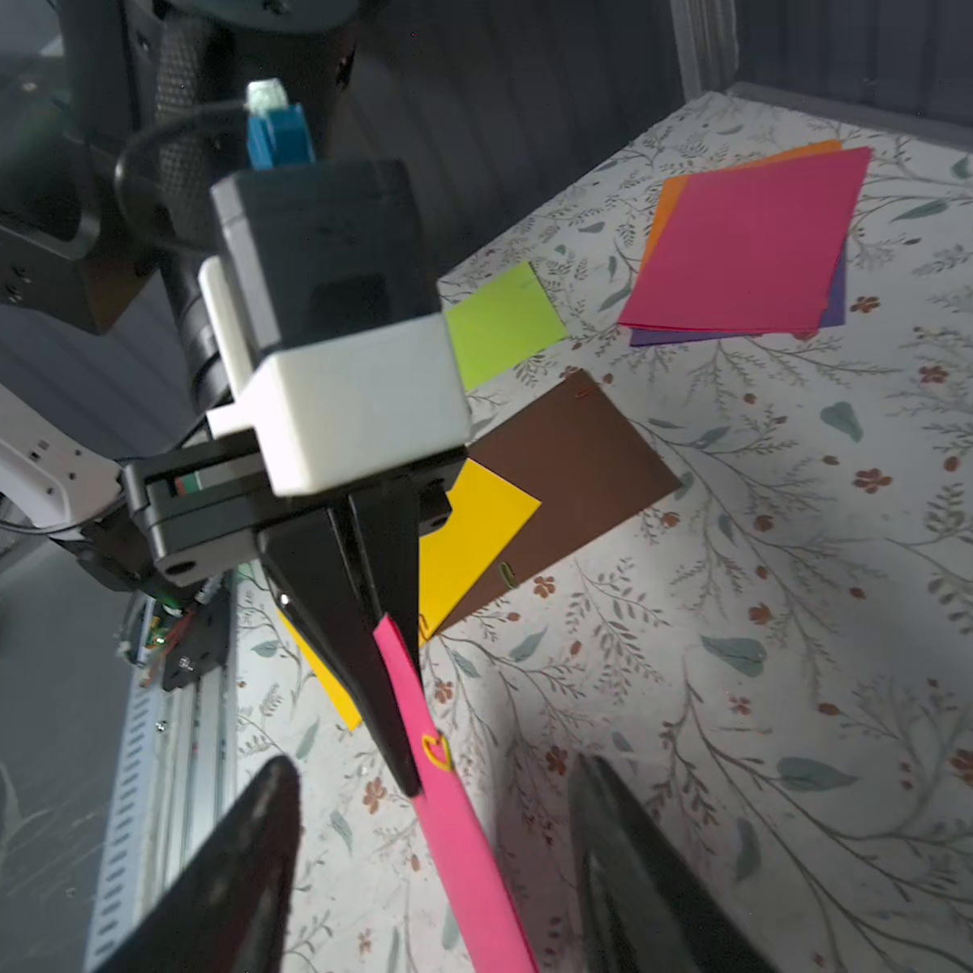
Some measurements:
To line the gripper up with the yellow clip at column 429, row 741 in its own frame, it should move 0.004 m left and 0.037 m down.
